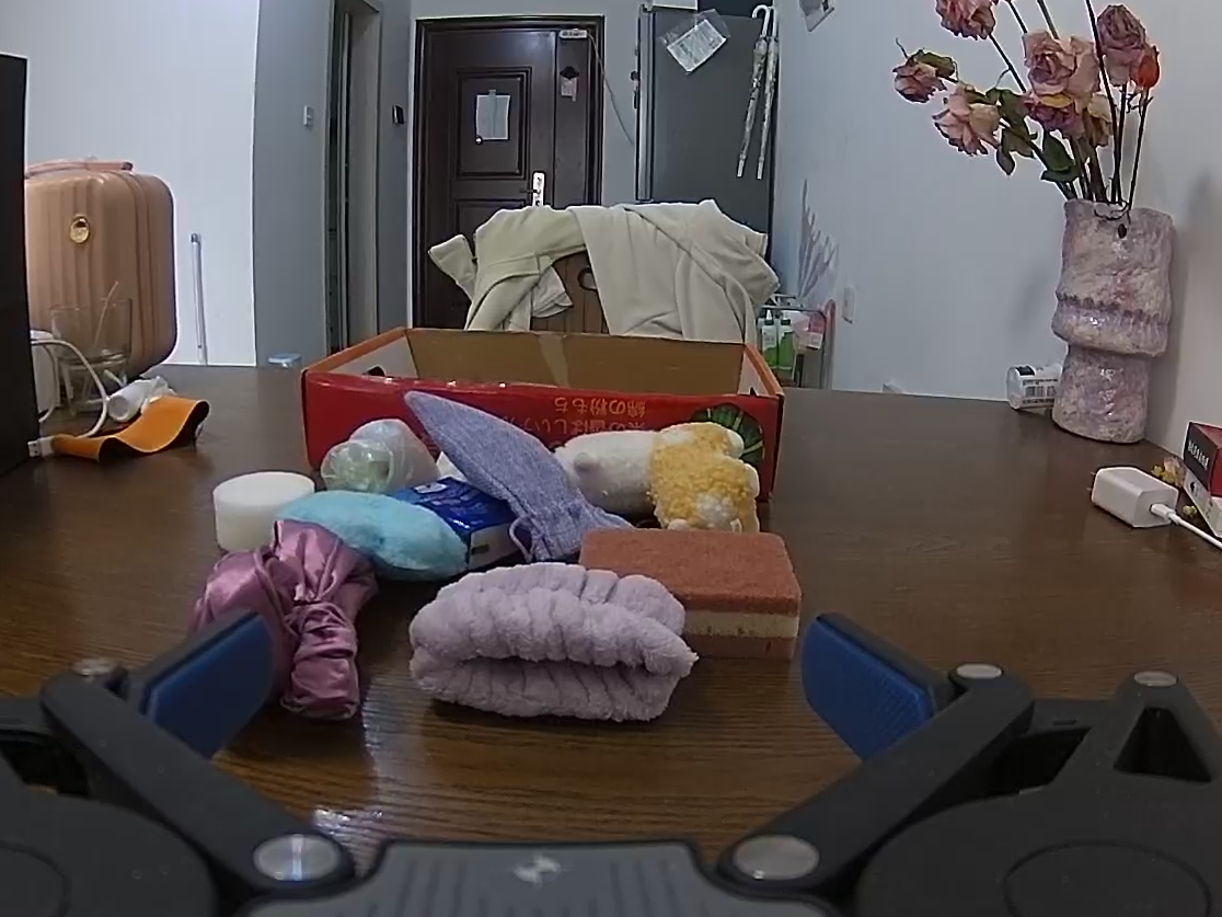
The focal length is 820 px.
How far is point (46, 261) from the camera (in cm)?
71.3
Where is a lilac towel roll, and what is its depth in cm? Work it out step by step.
Location: (550, 634)
Endpoints: (408, 634), (690, 646)
Size in pixels = sqrt((690 - 408)^2 + (646 - 634)^2) = 282 px
Physical size ≈ 10.2 cm
Distance = focal length * physical size / size in pixels = 820 * 10.2 / 282 = 29.7 cm
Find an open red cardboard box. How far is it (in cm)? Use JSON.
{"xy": [539, 404], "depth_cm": 52.5}
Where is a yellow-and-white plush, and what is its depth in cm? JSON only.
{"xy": [670, 476], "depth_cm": 44.3}
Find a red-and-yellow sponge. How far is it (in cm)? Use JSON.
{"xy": [698, 574], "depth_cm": 34.4}
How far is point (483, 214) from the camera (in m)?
4.906
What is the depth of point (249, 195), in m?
2.822
